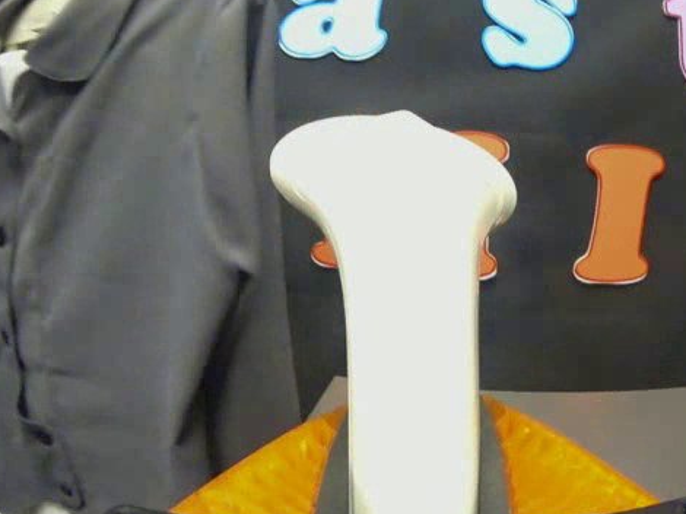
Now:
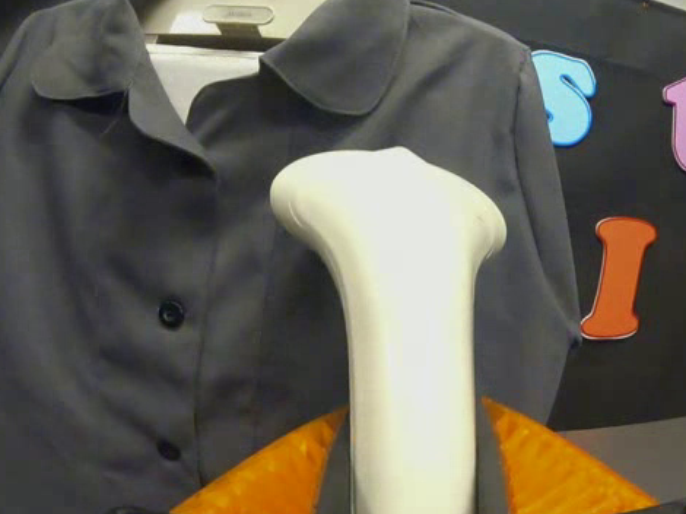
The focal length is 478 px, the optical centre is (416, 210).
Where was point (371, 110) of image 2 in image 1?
[92, 72]
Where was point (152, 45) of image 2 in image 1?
[4, 55]
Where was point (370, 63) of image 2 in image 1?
[93, 39]
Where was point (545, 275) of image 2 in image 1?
[194, 195]
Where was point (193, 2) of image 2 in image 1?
[31, 15]
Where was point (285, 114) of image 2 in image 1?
[47, 89]
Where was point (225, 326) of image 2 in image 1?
[17, 245]
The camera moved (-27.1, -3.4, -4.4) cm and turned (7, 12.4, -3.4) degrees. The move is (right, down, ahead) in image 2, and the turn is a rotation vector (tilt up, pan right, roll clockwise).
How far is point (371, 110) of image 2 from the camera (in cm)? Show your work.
Same point in image 1: (92, 72)
Lens distortion: too large to triangulate
Depth: about 28.8 cm
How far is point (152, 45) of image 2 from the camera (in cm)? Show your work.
Same point in image 1: (4, 55)
Lens distortion: too large to triangulate
Depth: about 28.4 cm
